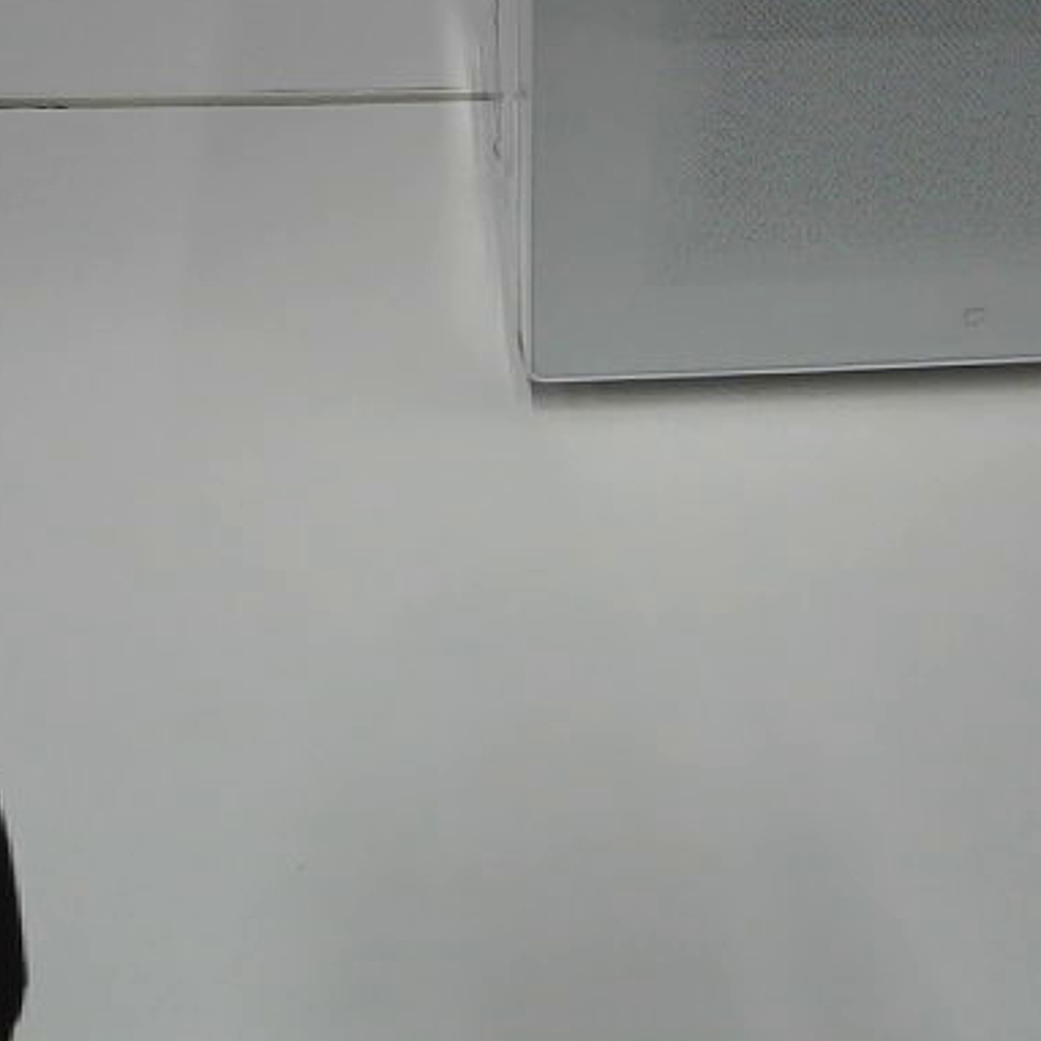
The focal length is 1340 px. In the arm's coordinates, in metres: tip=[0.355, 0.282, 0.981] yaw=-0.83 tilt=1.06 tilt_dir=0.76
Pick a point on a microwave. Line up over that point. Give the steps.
Microwave: at (783, 153)
Going straight down, the gripper lands: below the picture
Error right in the picture: about 0.068 m
Error up in the picture: about 0.314 m
Picture right, in the arm's axes = (cos(yaw), sin(yaw)) = (cos(-0.83), sin(-0.83)) = (0.675, -0.738)
Picture up, in the arm's axes = (-sin(yaw), cos(yaw)) = (0.738, 0.675)
Move = error right * picture right + error up * picture up = 0.068 * (0.675, -0.738) + 0.314 * (0.738, 0.675) = (0.278, 0.162) m
New position = tip + move = (0.355, 0.282) + (0.278, 0.162) = (0.633, 0.444) m
Distance to move = sqrt(0.278^2 + 0.162^2) = 0.322 m
Lined up already (within 0.02 m)? 0.322 >= 0.02, so no
